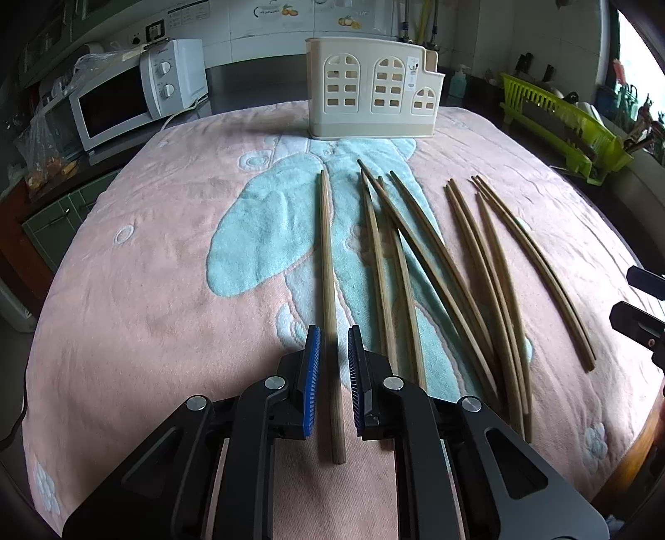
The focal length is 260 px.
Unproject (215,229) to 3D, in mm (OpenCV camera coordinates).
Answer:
(-97, -31, 191)

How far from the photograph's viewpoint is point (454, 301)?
0.147 m

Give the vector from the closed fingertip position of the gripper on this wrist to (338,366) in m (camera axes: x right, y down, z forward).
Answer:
(0.002, 0.016, -0.005)

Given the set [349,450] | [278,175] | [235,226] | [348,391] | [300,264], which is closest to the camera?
[349,450]

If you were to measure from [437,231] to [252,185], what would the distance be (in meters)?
0.176

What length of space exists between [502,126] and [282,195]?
2.512ft

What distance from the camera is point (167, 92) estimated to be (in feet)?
1.554

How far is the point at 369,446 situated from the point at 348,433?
0.49 inches

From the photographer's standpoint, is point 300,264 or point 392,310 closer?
point 392,310

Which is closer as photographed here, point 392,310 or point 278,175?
point 392,310

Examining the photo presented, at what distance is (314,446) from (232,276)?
116 mm

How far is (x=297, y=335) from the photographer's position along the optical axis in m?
0.137

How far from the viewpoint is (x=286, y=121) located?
0.374 m

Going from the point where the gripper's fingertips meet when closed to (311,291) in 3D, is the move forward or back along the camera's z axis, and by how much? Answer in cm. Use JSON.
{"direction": "forward", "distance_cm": 2.7}

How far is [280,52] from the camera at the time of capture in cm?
73.2

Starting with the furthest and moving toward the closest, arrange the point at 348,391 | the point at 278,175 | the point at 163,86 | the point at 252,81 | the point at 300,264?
the point at 252,81 > the point at 163,86 > the point at 278,175 > the point at 300,264 > the point at 348,391

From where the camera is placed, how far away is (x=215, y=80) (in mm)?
738

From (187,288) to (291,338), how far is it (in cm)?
8.2

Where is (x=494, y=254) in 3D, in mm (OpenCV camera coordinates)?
(131, -11, 181)

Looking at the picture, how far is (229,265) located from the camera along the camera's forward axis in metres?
0.167

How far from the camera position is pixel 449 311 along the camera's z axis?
147 millimetres

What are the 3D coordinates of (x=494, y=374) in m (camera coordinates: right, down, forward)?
(0.092, 0.061, 0.118)

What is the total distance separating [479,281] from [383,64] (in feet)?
0.916

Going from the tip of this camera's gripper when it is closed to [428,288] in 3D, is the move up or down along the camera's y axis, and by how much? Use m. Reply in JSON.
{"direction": "up", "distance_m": 0.022}

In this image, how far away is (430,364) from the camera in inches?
5.03

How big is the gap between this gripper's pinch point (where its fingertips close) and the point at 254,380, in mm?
48

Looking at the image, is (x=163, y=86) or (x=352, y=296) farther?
(x=163, y=86)
